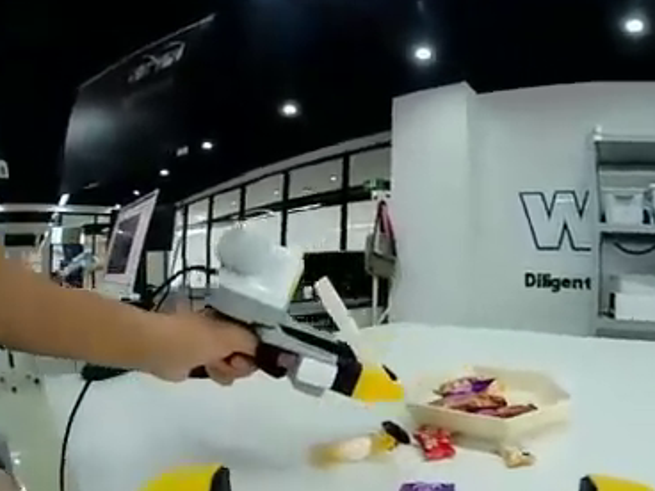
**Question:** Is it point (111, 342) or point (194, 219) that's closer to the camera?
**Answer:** Point (111, 342).

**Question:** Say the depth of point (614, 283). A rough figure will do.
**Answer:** About 6 ft.

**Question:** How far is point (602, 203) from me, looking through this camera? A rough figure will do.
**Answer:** About 6 ft.

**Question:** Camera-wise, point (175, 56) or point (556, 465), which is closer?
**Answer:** Point (556, 465).

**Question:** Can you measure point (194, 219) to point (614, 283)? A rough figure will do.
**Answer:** About 19 ft.

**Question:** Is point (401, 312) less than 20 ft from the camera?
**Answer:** Yes.

